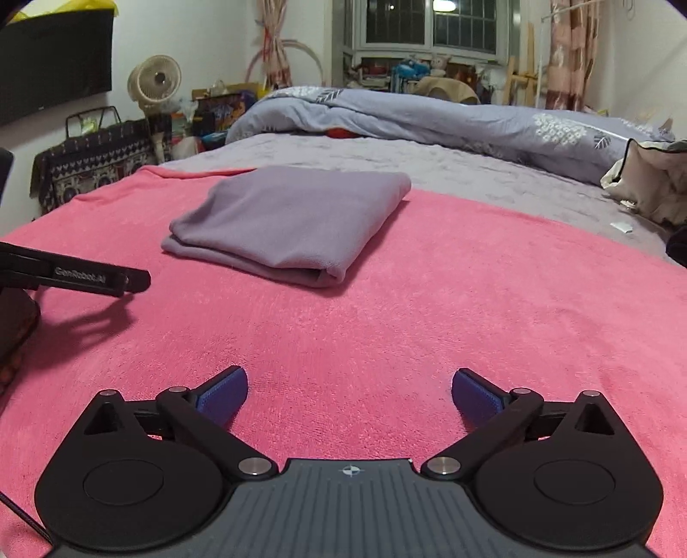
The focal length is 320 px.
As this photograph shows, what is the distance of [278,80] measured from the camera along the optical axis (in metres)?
2.047

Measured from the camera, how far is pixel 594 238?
0.385 meters

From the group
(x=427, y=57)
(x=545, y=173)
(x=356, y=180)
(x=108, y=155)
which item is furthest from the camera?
(x=427, y=57)

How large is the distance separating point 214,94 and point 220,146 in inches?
18.48

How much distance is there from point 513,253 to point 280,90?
3.466 feet

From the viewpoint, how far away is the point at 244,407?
0.133 meters

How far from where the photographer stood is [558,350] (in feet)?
0.558

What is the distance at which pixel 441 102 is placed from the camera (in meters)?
0.847

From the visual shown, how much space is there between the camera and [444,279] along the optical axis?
23.0 cm

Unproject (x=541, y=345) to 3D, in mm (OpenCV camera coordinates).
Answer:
(119, 30, 175)

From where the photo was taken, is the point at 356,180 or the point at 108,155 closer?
the point at 356,180

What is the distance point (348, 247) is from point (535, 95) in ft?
7.534

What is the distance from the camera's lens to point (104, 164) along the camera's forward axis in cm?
105.4

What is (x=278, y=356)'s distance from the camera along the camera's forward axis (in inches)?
6.30

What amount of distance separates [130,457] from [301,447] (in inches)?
3.10

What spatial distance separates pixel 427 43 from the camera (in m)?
2.232

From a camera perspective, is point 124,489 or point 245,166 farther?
point 245,166

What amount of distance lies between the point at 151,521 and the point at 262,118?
1.144 meters

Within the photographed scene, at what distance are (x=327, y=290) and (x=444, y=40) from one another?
3229 millimetres

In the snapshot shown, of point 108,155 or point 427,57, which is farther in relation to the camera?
point 427,57

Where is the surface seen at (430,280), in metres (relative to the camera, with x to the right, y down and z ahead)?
(0.058, -0.012, 0.226)

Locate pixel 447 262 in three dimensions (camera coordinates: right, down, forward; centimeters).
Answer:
(8.0, -2.9, 25.7)

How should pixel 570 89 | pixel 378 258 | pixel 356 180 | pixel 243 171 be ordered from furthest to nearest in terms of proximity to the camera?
pixel 570 89, pixel 243 171, pixel 356 180, pixel 378 258
